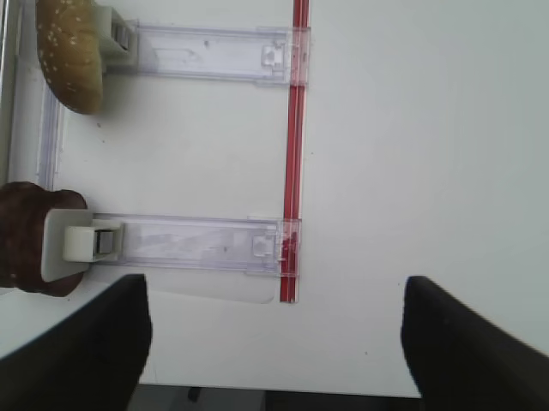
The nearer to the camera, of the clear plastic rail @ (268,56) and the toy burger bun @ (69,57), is the toy burger bun.
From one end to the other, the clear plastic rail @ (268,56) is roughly 115 millimeters.
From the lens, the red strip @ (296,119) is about 286 millimeters away.
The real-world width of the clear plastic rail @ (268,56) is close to 34 millimeters.
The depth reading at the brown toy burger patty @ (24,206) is 232 millimeters.
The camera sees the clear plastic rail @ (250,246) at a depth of 281 millimeters.
